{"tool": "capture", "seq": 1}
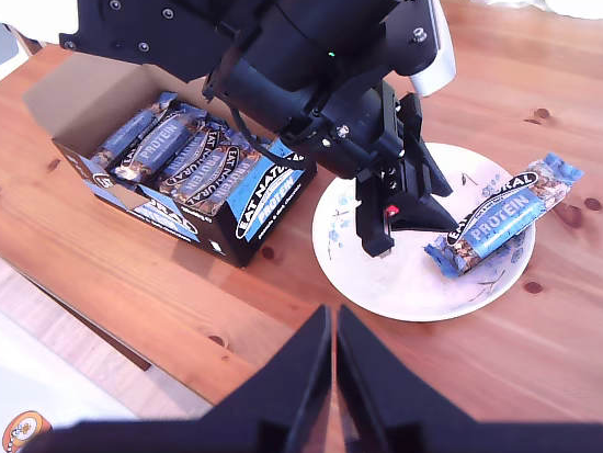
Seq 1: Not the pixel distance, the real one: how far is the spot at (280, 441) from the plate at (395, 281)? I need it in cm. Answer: 38.5
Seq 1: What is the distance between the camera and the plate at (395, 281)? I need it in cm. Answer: 44.1
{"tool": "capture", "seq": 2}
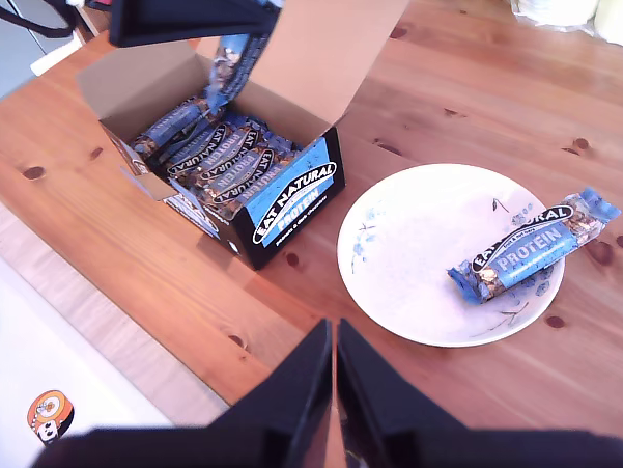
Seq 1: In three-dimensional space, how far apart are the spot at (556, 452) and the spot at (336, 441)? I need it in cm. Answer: 35.9
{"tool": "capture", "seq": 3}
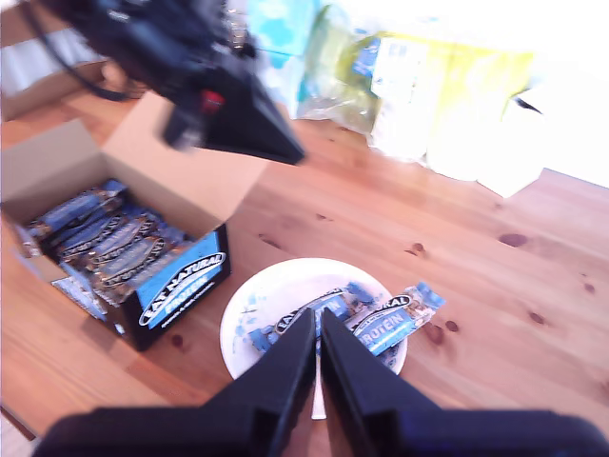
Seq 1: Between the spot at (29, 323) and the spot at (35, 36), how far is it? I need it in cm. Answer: 34.8
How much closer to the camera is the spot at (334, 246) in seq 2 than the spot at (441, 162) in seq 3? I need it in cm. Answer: 23.7
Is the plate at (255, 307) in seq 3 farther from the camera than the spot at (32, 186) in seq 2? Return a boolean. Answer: false
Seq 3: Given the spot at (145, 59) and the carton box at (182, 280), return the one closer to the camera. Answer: spot at (145, 59)
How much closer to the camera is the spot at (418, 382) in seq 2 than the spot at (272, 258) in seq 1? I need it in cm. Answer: 10.9
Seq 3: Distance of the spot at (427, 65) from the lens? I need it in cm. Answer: 62.7
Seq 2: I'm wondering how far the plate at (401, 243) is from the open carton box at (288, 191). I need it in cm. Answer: 12.1
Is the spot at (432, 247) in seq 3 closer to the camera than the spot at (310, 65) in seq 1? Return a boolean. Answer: false
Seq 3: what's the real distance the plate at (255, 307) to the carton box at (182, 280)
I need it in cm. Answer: 8.7
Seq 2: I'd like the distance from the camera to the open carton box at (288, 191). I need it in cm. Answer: 44.0
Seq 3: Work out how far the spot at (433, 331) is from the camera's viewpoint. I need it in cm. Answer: 49.5
